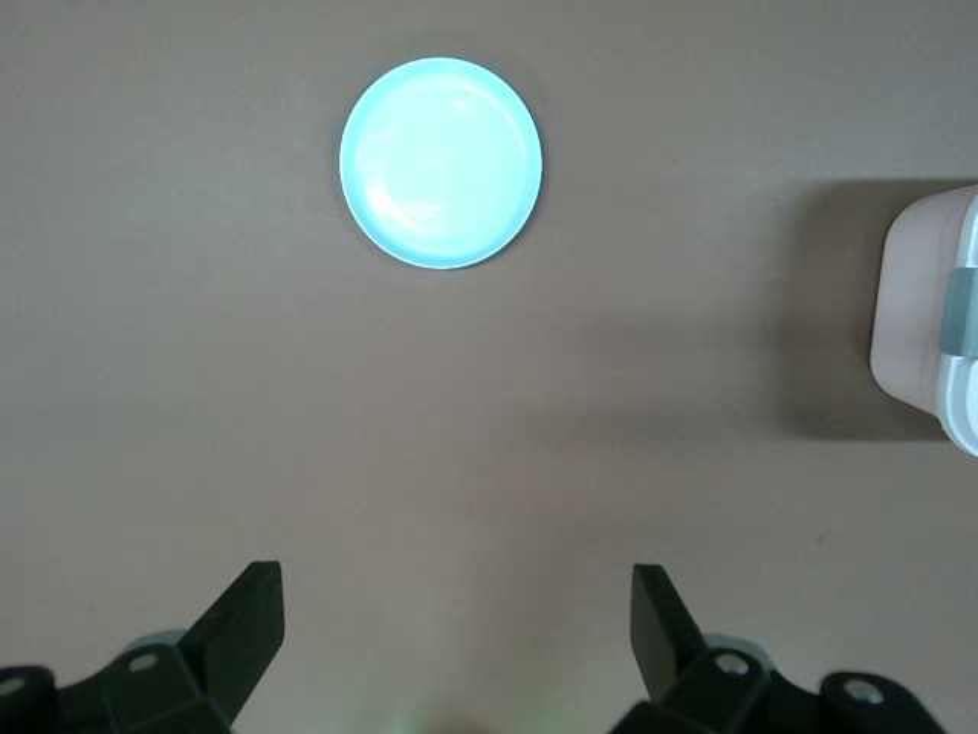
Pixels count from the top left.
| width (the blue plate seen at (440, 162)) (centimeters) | 18.8 |
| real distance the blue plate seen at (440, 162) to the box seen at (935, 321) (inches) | 17.5 |
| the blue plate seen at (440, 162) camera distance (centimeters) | 55.5 |
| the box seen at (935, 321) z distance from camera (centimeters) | 47.4 |
